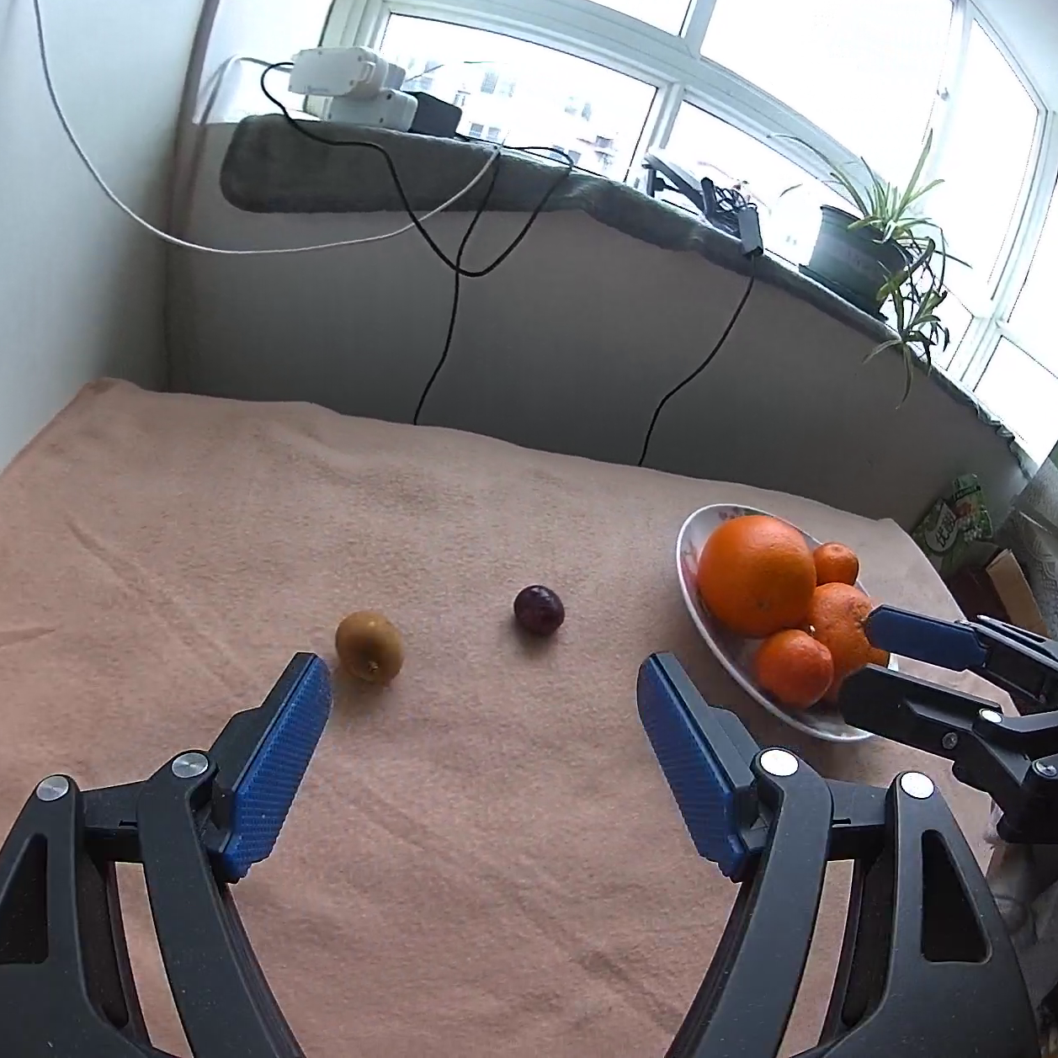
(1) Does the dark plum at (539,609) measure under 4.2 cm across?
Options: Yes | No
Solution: Yes
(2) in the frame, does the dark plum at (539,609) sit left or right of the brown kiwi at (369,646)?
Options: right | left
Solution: right
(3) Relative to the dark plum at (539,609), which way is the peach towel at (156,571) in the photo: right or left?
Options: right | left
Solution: left
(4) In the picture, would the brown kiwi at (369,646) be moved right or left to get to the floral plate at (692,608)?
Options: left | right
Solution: right
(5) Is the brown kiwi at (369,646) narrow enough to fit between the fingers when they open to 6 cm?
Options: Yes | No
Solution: Yes
